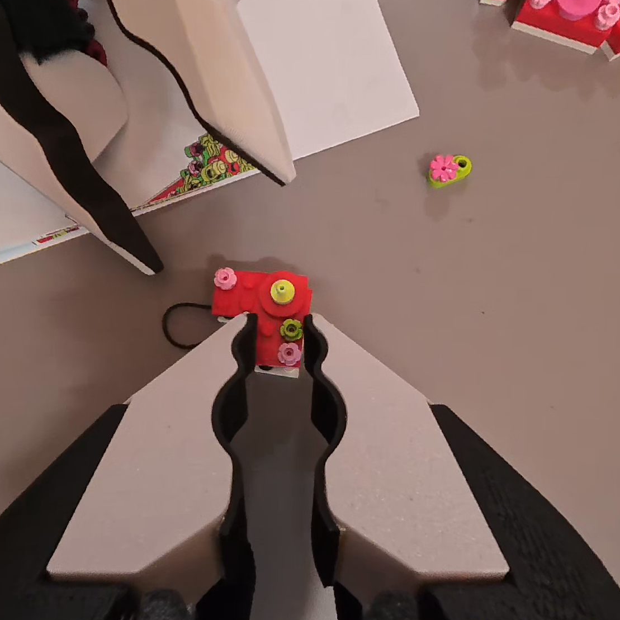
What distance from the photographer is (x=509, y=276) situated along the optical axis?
17.3cm

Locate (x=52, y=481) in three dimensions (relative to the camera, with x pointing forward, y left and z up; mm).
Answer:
(72, 45, -30)

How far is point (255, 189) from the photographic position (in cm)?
17.5

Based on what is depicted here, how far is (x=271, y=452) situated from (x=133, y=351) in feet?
0.21

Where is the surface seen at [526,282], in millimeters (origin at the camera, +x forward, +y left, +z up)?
(173, -78, 8)

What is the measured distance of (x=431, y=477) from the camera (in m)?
0.08

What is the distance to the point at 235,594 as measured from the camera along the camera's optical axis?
147 millimetres

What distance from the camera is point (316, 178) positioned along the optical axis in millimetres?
176

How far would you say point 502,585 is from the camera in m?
0.06

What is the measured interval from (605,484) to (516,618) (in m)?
0.13

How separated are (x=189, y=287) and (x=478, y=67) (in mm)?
137

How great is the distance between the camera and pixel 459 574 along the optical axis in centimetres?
6.1

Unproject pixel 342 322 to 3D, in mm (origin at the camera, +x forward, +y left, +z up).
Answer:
(167, -11, -6)

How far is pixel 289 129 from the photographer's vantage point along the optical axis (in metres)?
0.18

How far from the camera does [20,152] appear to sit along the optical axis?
0.432 feet
